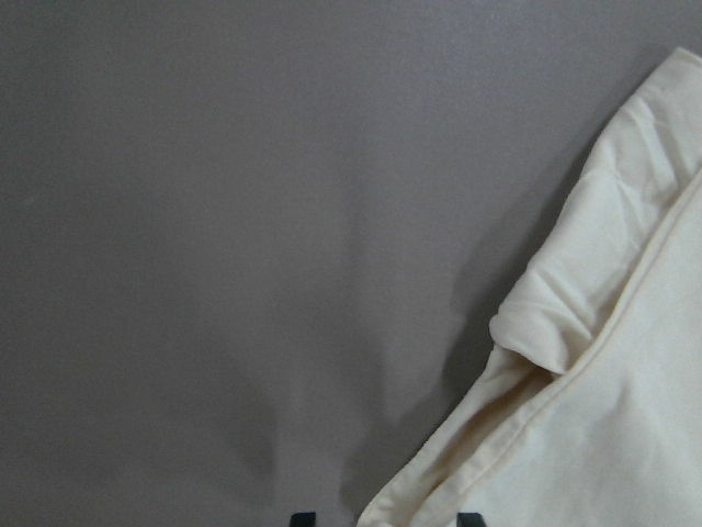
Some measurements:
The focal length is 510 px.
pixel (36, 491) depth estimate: 15.7 cm.
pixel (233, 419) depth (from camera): 16.8 cm.
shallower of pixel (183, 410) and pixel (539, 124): Pixel (183, 410).
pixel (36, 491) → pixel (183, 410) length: 5.0 cm.
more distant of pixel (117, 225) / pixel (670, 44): Pixel (670, 44).
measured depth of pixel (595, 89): 19.7 cm.
